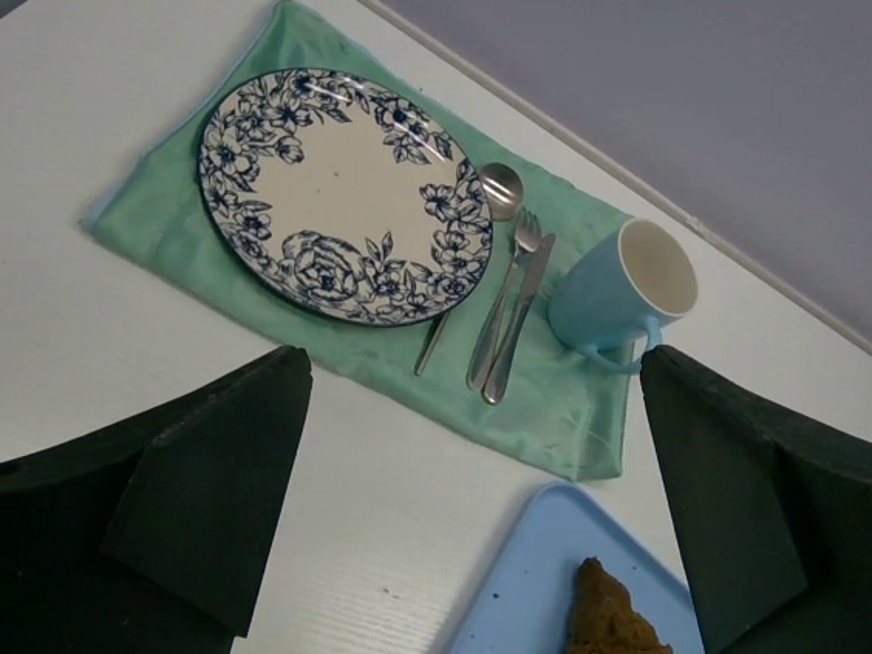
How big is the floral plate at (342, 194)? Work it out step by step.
Physical span ≈ 21.0 cm
Edges: (206, 128), (484, 267)
Span in the image = √((484 − 206)² + (267 − 128)²) = 311 px
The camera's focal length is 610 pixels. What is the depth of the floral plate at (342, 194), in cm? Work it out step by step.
Depth = focal length × physical span / span in the image = 610 × 21.0 / 311 = 41.2 cm
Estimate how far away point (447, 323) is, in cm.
44.3
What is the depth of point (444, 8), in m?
0.59
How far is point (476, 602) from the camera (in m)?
0.36
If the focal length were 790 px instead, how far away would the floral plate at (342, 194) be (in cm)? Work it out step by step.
Depth = focal length × physical span / span in the image = 790 × 21.0 / 311 = 53.3 cm
